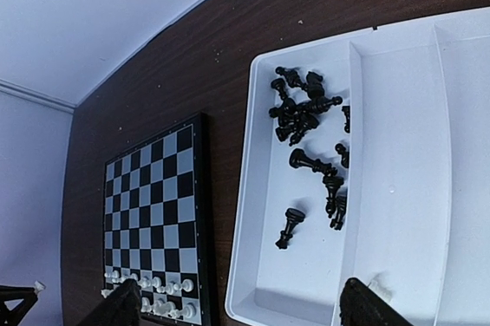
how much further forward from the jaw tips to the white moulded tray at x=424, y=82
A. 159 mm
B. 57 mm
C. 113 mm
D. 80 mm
A
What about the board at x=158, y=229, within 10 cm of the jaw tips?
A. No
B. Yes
A
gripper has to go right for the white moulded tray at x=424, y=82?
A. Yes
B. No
A
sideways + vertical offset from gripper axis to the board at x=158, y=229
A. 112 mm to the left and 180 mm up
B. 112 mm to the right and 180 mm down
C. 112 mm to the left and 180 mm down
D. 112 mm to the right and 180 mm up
C
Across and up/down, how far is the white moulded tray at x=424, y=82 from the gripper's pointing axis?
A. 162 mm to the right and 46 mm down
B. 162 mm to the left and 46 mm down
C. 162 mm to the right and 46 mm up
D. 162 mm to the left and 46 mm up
C
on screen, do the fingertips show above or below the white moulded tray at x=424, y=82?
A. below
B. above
A
